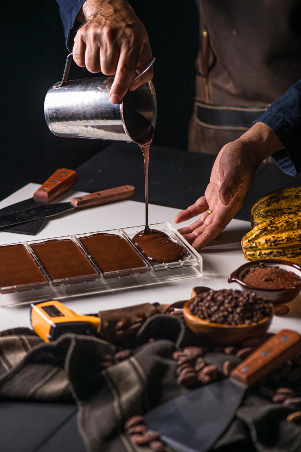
Tell me how far into the scene the chocolate drip seen at (x=146, y=162) sits, measured from the camera.
(a) 2.090 metres
(b) 0.959 metres
(c) 0.440 metres
(d) 4.554 metres
Answer: b
Depth estimate for the chocolate chip pile seen at (x=230, y=307), please.
(a) 0.366 metres
(b) 0.758 metres
Answer: b
Calculate the distance from the chocolate drip seen at (x=146, y=162) to the wooden bowl seen at (x=223, y=329).
(a) 0.976 metres
(b) 0.306 metres
(c) 0.547 metres
Answer: b
What's the camera depth reading for the stainless steel pitcher seen at (x=99, y=110)?
(a) 1.954 metres
(b) 4.262 metres
(c) 0.895 metres
Answer: c
What's the depth of the wooden bowl seen at (x=223, y=329) in this frame?
(a) 2.880 metres
(b) 0.375 metres
(c) 0.740 metres
(d) 1.460 metres
Answer: c
